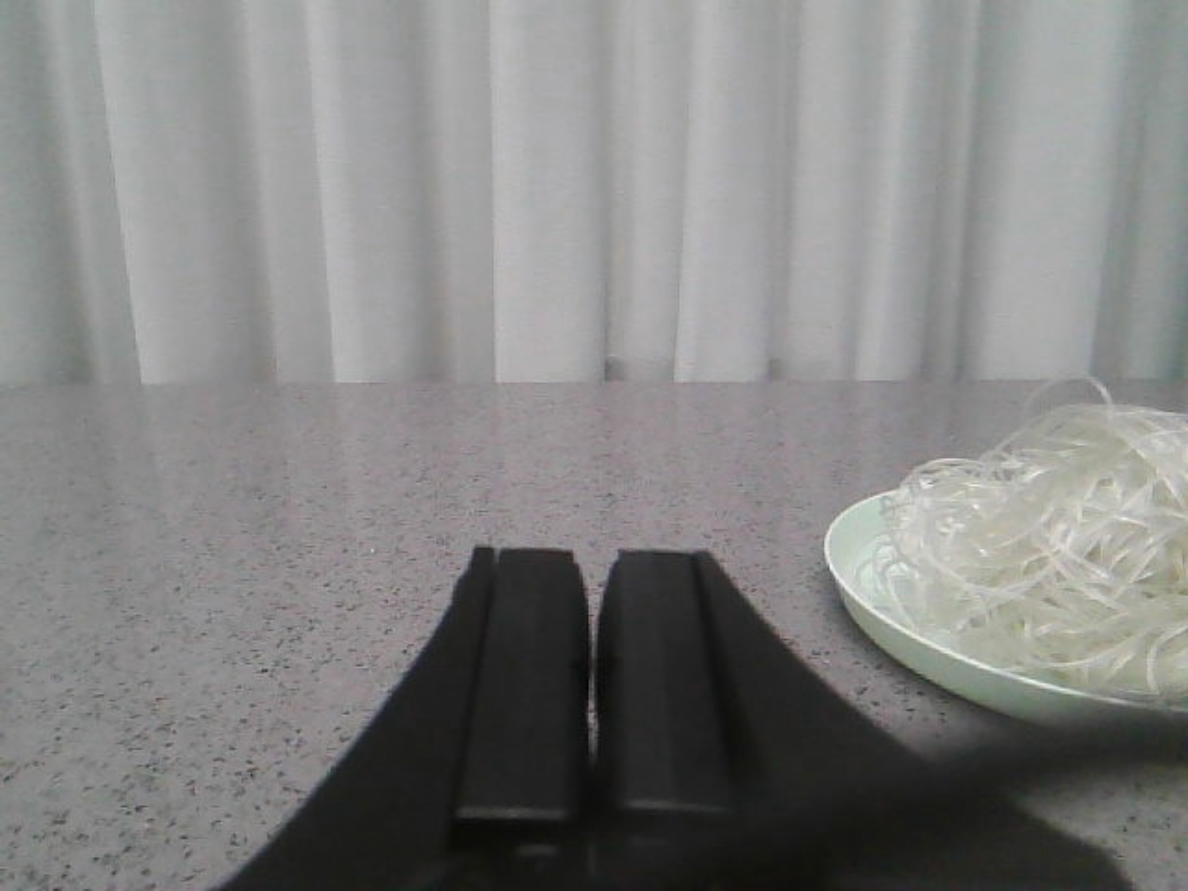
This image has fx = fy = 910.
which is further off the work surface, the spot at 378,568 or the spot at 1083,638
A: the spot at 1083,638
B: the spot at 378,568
A
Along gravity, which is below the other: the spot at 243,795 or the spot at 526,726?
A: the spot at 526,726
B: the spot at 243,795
B
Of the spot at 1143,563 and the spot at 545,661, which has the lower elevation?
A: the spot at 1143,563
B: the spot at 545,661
A
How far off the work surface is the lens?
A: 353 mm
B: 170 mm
B
